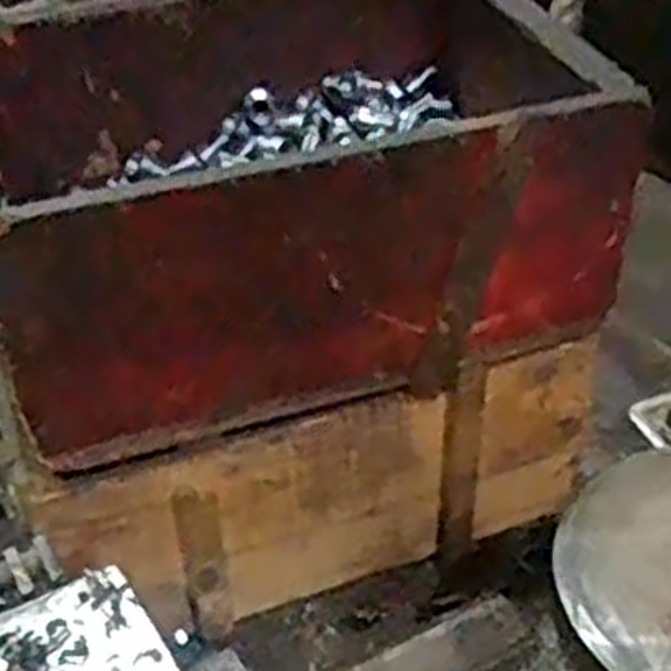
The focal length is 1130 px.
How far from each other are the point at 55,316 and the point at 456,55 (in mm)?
364

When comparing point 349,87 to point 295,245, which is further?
point 349,87

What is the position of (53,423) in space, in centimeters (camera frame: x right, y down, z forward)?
(-14.6, 4.5, 57.5)

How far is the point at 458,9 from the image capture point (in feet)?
2.49

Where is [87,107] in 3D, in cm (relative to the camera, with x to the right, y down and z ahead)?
(-15.7, -14.4, 72.4)

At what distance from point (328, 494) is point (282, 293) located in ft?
0.51

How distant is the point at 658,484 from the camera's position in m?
0.61

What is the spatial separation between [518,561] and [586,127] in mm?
296

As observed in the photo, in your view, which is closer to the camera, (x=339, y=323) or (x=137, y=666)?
(x=137, y=666)

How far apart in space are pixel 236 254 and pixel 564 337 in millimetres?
224

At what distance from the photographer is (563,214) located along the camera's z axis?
63.0 cm

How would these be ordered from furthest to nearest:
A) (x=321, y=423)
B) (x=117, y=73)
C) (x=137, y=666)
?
(x=117, y=73) > (x=321, y=423) > (x=137, y=666)

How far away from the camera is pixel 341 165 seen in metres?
0.55

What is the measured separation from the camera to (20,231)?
0.51m

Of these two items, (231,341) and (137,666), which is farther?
(231,341)

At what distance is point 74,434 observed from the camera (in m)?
0.58

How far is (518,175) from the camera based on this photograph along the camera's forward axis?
599 millimetres

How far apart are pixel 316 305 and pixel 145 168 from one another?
0.22m

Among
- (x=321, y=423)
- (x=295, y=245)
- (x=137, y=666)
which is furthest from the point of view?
(x=321, y=423)

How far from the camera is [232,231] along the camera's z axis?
54.9cm

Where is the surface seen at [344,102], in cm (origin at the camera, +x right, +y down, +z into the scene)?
(0.6, -15.4, 76.4)

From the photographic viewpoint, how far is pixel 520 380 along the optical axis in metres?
0.68

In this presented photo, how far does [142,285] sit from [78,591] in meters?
0.15
